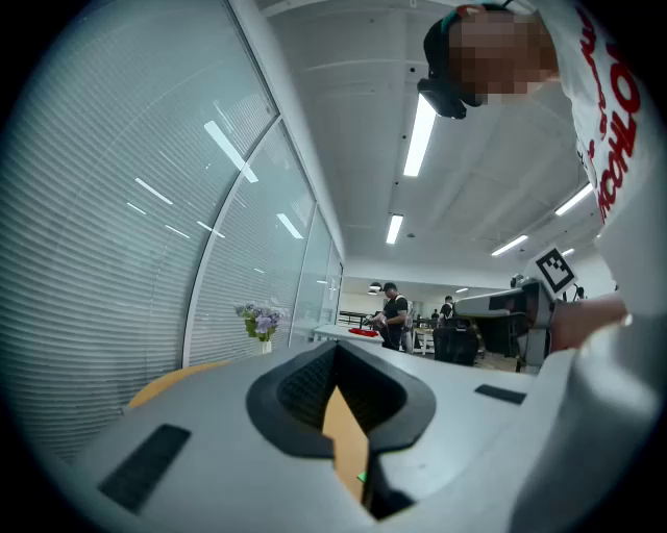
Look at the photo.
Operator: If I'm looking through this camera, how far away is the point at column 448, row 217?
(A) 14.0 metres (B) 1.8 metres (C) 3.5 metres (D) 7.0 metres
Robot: C
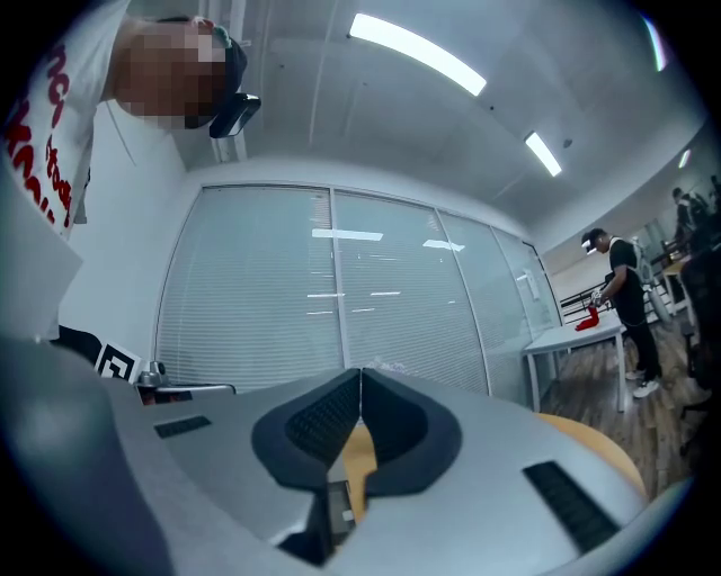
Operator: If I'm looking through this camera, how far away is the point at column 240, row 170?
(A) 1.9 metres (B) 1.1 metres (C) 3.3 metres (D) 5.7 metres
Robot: B
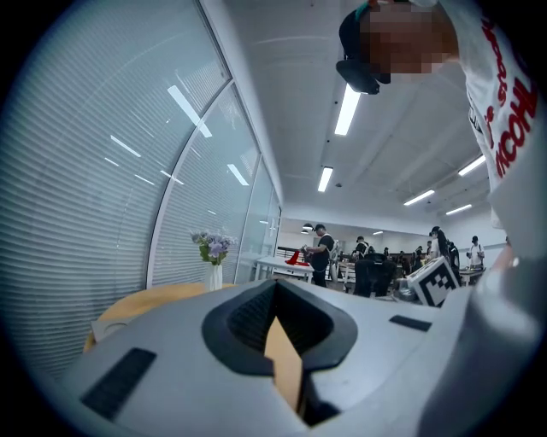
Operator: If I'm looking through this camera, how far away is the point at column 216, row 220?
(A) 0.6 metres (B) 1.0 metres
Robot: B
